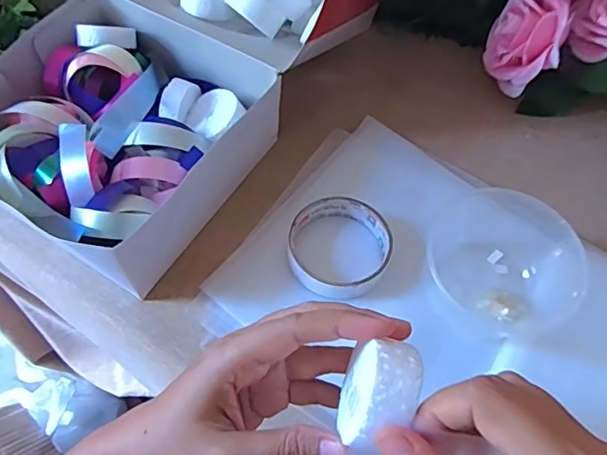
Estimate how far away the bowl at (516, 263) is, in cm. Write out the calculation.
Edge pixels: (427, 264), (587, 264)
Actual size ~ 12.3 cm
Size in pixels = 587 - 427 = 160 px
Focal length ~ 520 px
Depth = focal length * actual size / size in pixels = 520 * 12.3 / 160 = 40.0 cm
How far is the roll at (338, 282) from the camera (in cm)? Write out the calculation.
Edge pixels: (286, 248), (392, 248)
Actual size ~ 8.5 cm
Size in pixels = 392 - 286 = 106 px
Depth = focal length * actual size / size in pixels = 520 * 8.5 / 106 = 41.7 cm
